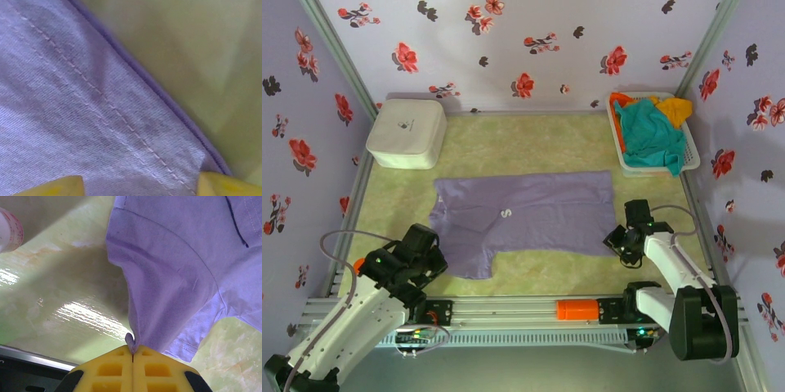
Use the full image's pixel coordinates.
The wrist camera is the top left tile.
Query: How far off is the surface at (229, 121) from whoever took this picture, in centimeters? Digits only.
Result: 8.6
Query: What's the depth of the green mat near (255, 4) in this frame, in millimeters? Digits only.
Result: 70
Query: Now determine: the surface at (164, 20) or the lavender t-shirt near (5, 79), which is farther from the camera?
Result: lavender t-shirt near (5, 79)
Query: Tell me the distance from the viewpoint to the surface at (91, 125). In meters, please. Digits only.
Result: 0.100
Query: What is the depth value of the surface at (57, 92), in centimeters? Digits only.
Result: 9.8
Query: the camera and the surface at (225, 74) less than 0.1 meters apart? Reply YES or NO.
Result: YES.
